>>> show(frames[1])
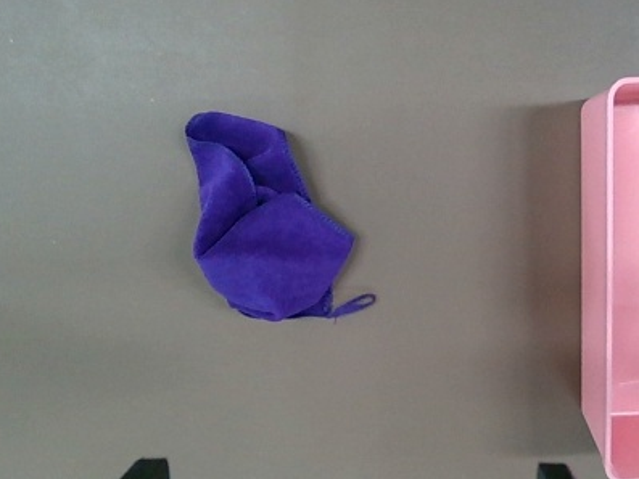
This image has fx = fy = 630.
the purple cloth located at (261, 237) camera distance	52.9 centimeters
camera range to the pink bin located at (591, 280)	50.7 centimeters
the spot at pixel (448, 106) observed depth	53.7 centimeters
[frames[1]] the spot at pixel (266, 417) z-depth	60.8 centimeters
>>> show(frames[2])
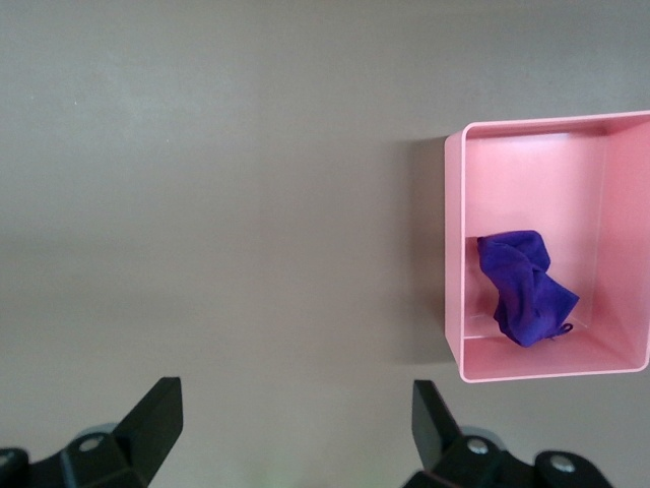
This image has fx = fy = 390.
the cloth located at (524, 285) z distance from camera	52.9 centimeters
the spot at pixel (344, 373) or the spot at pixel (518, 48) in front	the spot at pixel (518, 48)
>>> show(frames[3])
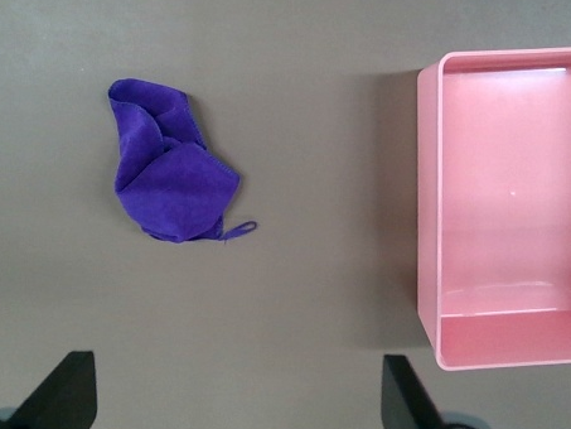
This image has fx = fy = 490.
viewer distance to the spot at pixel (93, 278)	59.0 centimeters
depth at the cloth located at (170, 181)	51.6 centimeters
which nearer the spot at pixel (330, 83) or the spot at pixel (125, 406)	the spot at pixel (330, 83)
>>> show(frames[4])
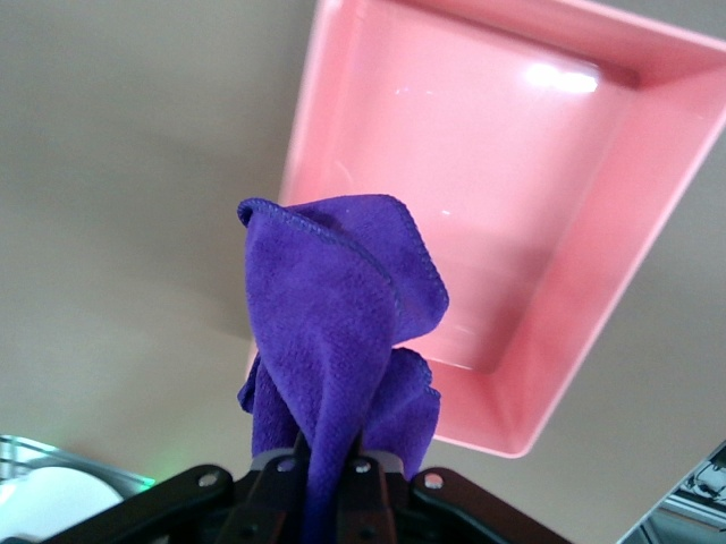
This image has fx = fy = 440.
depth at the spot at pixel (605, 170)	35.6 centimeters
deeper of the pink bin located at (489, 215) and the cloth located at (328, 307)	the pink bin
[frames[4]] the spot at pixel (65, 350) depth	48.9 centimeters
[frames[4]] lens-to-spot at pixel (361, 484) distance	10.9 centimeters
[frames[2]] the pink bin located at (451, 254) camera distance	52.4 centimeters
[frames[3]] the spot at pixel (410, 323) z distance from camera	61.4 centimeters
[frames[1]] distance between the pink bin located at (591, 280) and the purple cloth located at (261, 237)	28.2 centimeters
